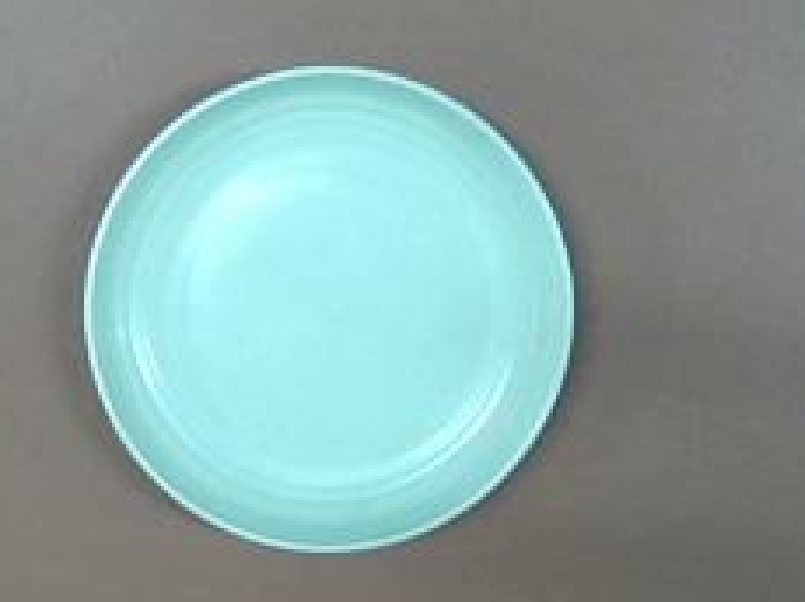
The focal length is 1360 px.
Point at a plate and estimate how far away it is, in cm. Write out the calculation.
Position in the image: (327, 292)
Endpoints: (85, 309), (572, 309)
Size in the image = 572 − 85 = 487 px
Physical size ≈ 20.1 cm
Distance from the camera = focal length × physical size / size in the image = 1360 × 20.1 / 487 = 56.1 cm
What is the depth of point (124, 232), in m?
0.562
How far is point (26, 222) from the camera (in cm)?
58.0
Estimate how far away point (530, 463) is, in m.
0.590
